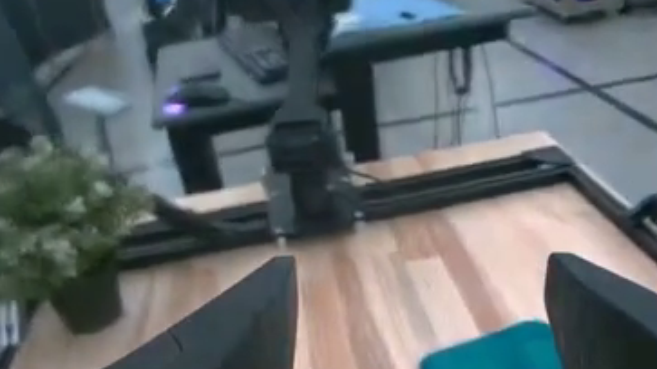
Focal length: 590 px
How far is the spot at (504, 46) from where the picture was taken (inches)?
about 170.0 inches
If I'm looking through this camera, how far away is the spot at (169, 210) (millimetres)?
about 763 millimetres
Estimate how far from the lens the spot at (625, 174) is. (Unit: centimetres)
about 252.6 centimetres
